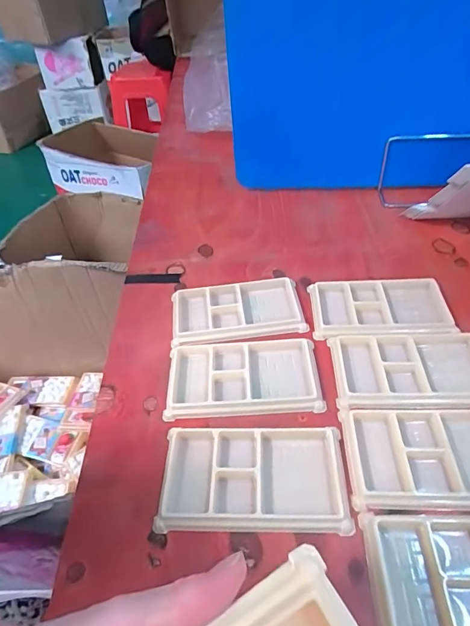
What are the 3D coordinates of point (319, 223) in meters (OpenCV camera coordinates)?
(0.114, -0.122, 0.558)

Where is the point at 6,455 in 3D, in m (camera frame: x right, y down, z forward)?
(-0.383, 0.239, 0.692)

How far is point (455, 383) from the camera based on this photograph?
37.6cm

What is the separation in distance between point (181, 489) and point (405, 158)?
0.53m

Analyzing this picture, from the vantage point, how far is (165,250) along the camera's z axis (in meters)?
0.54

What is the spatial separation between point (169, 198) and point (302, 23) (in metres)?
0.29

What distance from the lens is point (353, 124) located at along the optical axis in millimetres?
567

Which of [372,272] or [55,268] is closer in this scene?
[372,272]

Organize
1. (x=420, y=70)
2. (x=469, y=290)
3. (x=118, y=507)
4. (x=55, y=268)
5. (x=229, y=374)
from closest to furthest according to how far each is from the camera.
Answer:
1. (x=118, y=507)
2. (x=229, y=374)
3. (x=469, y=290)
4. (x=420, y=70)
5. (x=55, y=268)

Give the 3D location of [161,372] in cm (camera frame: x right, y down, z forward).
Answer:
(-7.1, 5.7, 39.7)

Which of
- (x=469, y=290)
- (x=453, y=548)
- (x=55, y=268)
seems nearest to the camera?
(x=453, y=548)

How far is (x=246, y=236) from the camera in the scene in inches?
22.23

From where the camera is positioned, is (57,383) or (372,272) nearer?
(372,272)

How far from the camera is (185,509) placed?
289 mm

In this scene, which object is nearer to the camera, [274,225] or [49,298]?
[274,225]

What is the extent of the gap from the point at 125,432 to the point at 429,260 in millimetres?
393

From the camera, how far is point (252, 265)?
0.51 m

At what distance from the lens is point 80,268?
64.3cm

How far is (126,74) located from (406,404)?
8.602ft

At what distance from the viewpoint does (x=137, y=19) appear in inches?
94.24

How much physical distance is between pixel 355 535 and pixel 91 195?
5.133ft

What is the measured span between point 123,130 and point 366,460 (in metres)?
1.89

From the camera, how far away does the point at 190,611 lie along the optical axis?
16.0 cm
